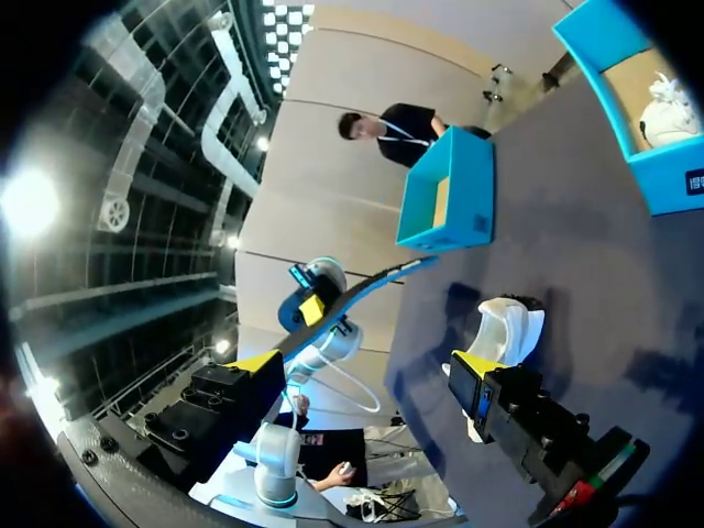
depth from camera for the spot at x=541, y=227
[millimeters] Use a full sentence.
The distance from the camera to the spot at x=541, y=227 is 353 mm.
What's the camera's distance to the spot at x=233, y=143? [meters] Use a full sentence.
Measured from the camera, the spot at x=233, y=143 is 4.432 m away.
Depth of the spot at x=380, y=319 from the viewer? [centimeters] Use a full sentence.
The camera sees the spot at x=380, y=319 at a depth of 202.1 cm.
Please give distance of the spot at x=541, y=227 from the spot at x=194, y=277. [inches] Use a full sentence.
The actual distance between the spot at x=541, y=227 and the spot at x=194, y=277 is close to 258.7 in.
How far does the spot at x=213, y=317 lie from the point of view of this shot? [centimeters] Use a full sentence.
The spot at x=213, y=317 appears at a camera distance of 555.2 cm.
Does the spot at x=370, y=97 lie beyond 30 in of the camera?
Yes.
